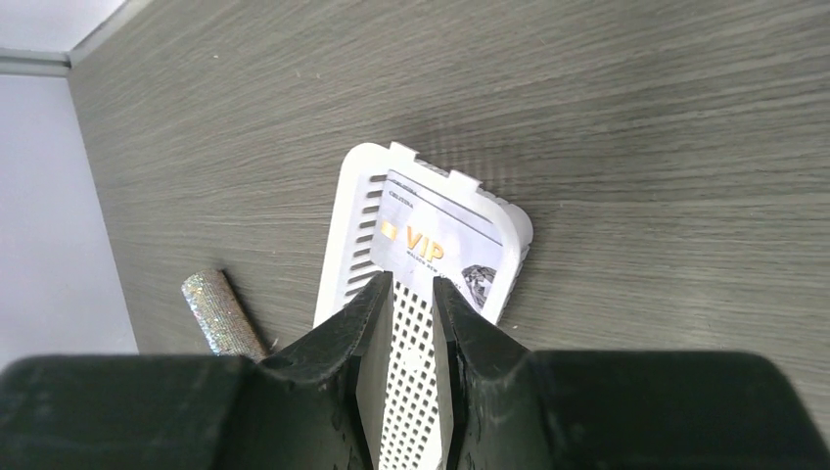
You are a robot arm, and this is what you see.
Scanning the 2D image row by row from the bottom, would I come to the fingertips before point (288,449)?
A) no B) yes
A
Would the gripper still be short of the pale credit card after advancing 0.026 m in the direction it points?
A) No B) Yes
B
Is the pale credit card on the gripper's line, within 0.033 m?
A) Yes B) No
B
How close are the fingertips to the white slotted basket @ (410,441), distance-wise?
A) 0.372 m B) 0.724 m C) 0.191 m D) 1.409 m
C
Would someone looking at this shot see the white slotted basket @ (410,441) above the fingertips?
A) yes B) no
B
